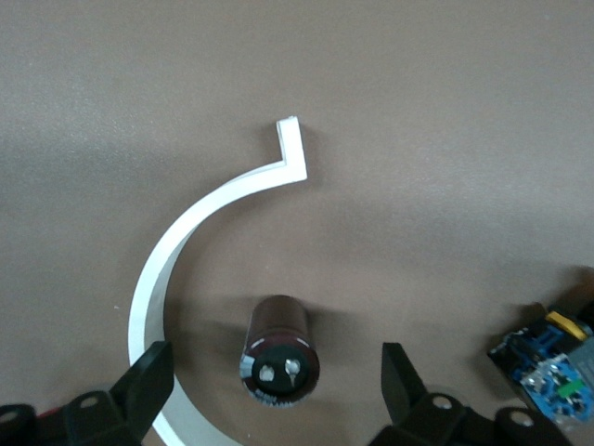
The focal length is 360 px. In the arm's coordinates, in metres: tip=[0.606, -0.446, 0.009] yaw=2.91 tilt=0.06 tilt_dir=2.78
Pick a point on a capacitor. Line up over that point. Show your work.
Capacitor: pixel (279, 364)
Going straight down, the gripper lands at: (277, 363)
Offset right in the picture ~ 0.002 m
Offset up in the picture ~ 0.015 m
Picture right, in the arm's axes = (cos(yaw), sin(yaw)) = (cos(2.91), sin(2.91)) = (-0.973, 0.230)
Picture up, in the arm's axes = (-sin(yaw), cos(yaw)) = (-0.230, -0.973)
Move = offset right * picture right + offset up * picture up = 0.002 * (-0.973, 0.230) + 0.015 * (-0.230, -0.973) = (-0.005, -0.014) m
Target = tip + move = (0.606, -0.446) + (-0.005, -0.014) = (0.601, -0.460) m
Length of the move = sqrt((-0.005)**2 + (-0.014)**2) = 0.015 m
Lined up to begin with (within 0.02 m)? 0.015 < 0.02, so yes
